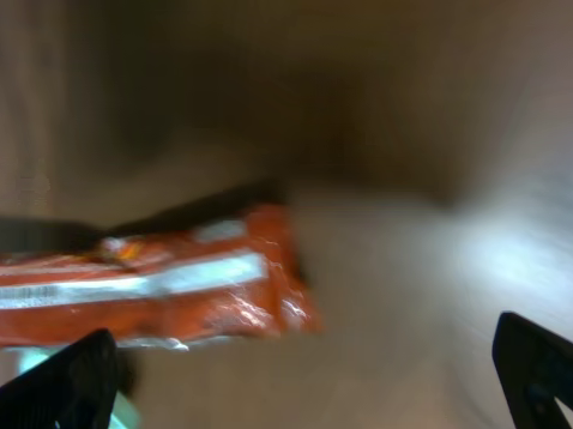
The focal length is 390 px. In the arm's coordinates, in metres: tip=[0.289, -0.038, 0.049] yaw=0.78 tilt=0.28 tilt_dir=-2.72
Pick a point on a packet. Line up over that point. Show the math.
Packet: at (175, 288)
Going straight down, the gripper lands at: (338, 253)
Error right in the image ≈ -0.059 m
Error up in the image ≈ -0.012 m
Image right, in the arm's axes = (cos(yaw), sin(yaw)) = (cos(0.78), sin(0.78)) = (0.711, 0.703)
Image up, in the arm's axes = (-sin(yaw), cos(yaw)) = (-0.703, 0.711)
Move = error right × image right + error up × image up = -0.059 × (0.711, 0.703) + (-0.012) × (-0.703, 0.711) = (-0.034, -0.050) m
Goal = tip + move = (0.289, -0.038) + (-0.034, -0.050) = (0.255, -0.088) m
Distance to move = √((-0.034)² + (-0.050)²) = 0.060 m
Lined up before the move (within 0.02 m)? 0.060 ≥ 0.02, so no
